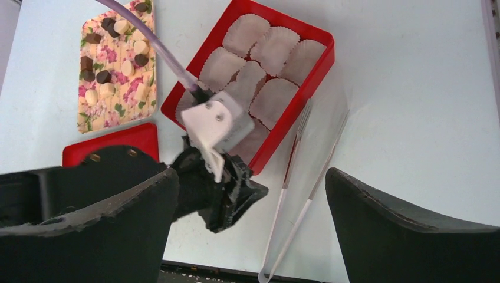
With 0.1 metres more along my pointing direction, would I still be short of the red box at (282, 128)? Write 1 for yes and 0 for no.
1
For alignment with the red box at (282, 128), is a left correction of the hand required? Write 1 for yes and 0 for no.
0
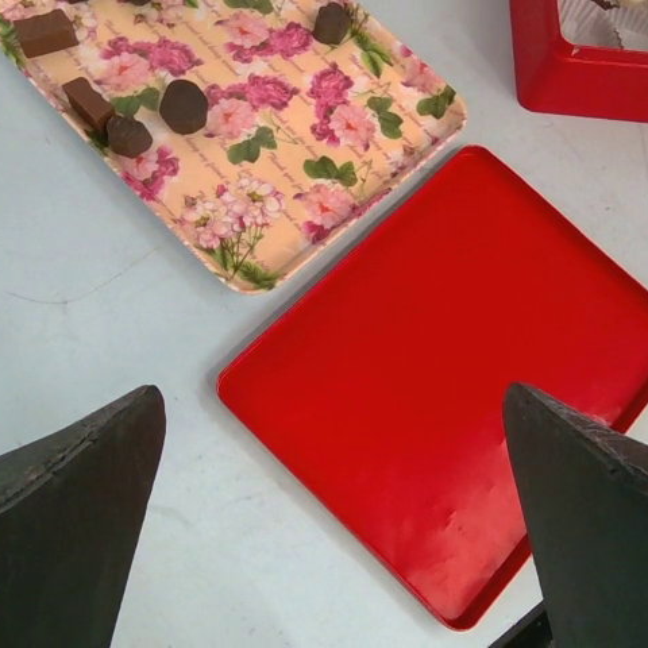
With 0.4 metres more along my pointing direction, would I still be short of the dark chocolate at (184, 104)? Write 1 for yes and 0 for no.
0
For alignment with the dark chocolate at (184, 104), is a left correction of the hand required? Write 1 for yes and 0 for no.
1
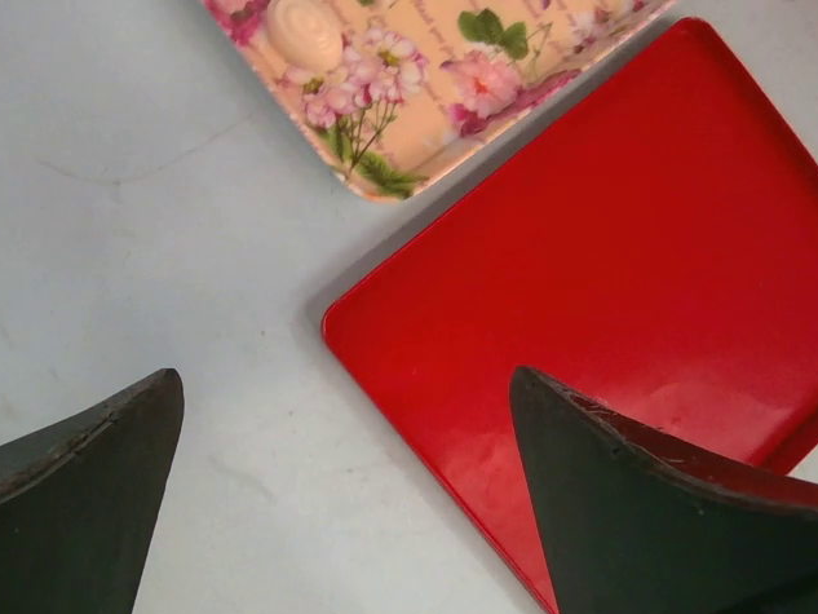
With 0.1 metres more along my pointing direction, would I still be short of the floral tray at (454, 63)? Write 1 for yes and 0 for no.
1
For alignment with the floral tray, is a left correction of the hand required? Write 1 for yes and 0 for no.
0
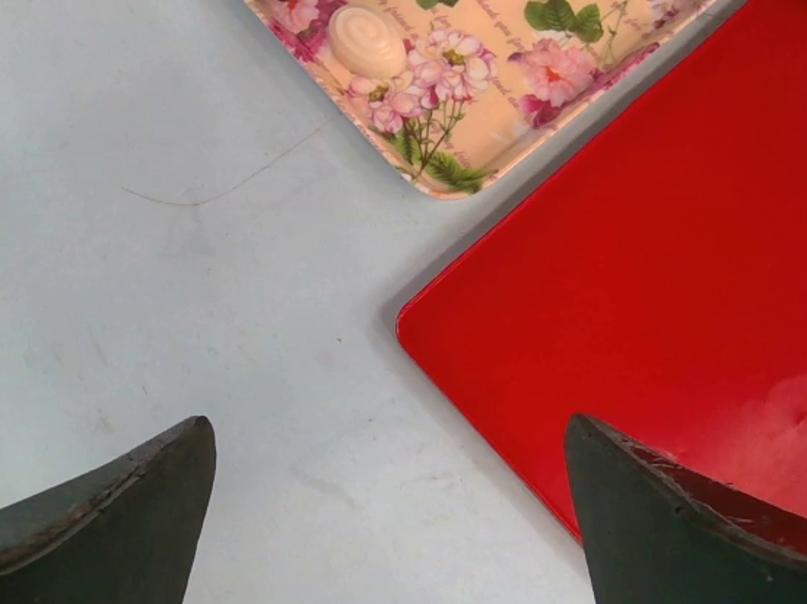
With 0.5 metres more along my pointing direction, would I still be short of the floral tray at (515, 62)? Write 1 for yes and 0 for no.
0
For alignment with the floral tray, is a left correction of the hand required? Write 1 for yes and 0 for no.
0
